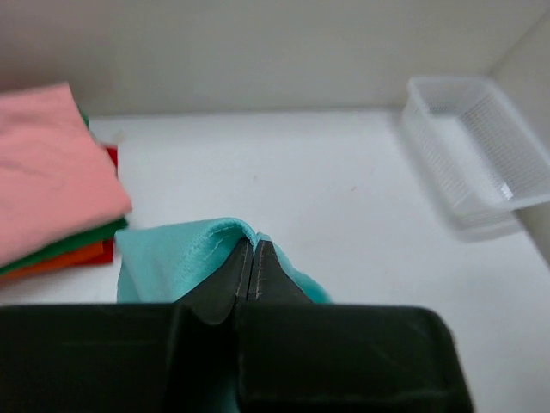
<question>The point at (310, 137): more than 1.6 m from the lens or not? (yes/no)</question>
<answer>No.</answer>
<question>Point to the salmon-pink t-shirt. If something is missing from the image, reply "not visible".</question>
<answer>(47, 163)</answer>
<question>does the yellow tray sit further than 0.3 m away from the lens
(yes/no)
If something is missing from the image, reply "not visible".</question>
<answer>not visible</answer>
